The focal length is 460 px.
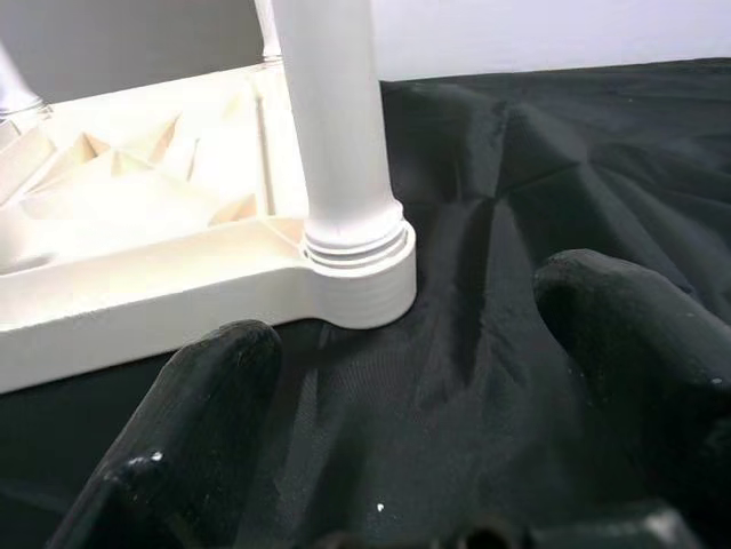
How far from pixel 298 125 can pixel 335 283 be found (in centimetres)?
6.2

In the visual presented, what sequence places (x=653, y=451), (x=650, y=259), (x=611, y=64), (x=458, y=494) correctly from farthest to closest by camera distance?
(x=611, y=64), (x=650, y=259), (x=458, y=494), (x=653, y=451)

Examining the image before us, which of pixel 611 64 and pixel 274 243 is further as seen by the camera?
pixel 611 64

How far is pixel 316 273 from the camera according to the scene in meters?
0.187

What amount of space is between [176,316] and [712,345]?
0.580ft

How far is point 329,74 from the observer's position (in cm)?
15.1

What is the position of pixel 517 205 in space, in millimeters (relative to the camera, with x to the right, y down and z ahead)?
(89, -38, 269)

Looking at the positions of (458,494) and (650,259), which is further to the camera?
(650,259)

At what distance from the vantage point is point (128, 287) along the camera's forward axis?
7.29 inches

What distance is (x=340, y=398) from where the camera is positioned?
0.175 m

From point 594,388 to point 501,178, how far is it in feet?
0.752

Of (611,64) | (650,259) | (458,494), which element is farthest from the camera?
(611,64)

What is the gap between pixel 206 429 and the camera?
67 millimetres

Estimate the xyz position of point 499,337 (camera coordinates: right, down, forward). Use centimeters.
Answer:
(5.6, 2.8, 19.2)

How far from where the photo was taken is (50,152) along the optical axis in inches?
12.82

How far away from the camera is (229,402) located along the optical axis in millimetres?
75

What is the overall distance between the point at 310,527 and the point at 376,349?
7.4cm

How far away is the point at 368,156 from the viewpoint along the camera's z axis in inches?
6.72

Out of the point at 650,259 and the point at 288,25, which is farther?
the point at 650,259

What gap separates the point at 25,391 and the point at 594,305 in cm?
21.3

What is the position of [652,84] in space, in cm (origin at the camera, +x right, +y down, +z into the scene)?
(27.7, -17.9, 44.2)

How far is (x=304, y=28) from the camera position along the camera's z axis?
14.4 cm

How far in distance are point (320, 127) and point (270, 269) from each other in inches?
2.43
